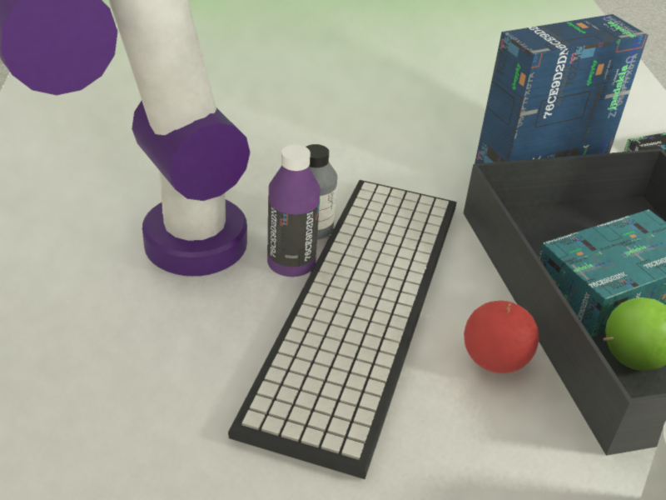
<question>From where this photo was taken, how far away is the bottle at (293,214), in metres?</question>
<answer>roughly 0.867 m</answer>
<question>The point at (203,241) to the keyboard at (348,332), how far, in metres?</question>
<answer>roughly 0.200 m</answer>
<question>Length of the straight line joining the bottle at (293,214) and the point at (250,178), in metres?</question>
<answer>roughly 0.220 m</answer>
<question>Is the point at (113,94) at a shallower depth than the keyboard at (348,332)? Answer yes or no.</question>
<answer>no</answer>
